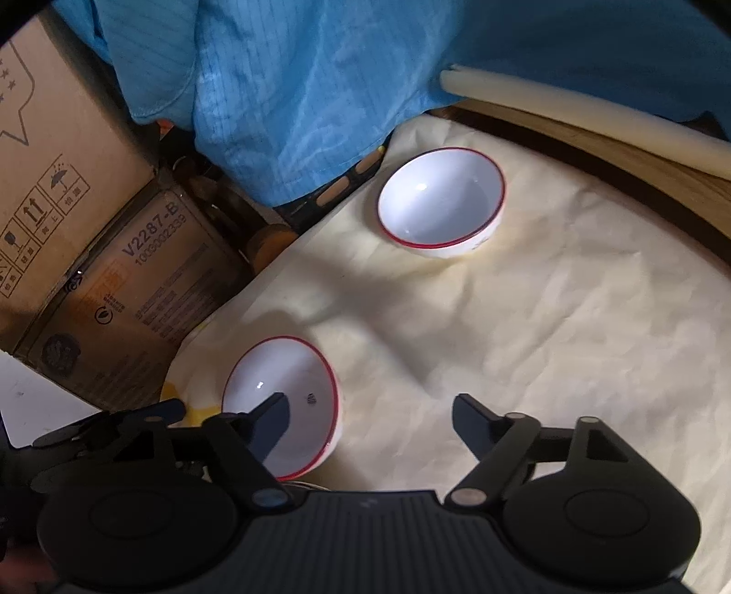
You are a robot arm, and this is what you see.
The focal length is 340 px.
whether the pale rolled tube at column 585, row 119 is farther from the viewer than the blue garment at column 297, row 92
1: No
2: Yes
1: No
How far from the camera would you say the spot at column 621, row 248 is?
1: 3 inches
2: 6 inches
2: 6 inches
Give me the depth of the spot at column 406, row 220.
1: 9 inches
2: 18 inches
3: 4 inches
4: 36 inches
1: 9 inches
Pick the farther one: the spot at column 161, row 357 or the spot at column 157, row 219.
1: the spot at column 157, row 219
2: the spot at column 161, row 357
2: the spot at column 161, row 357
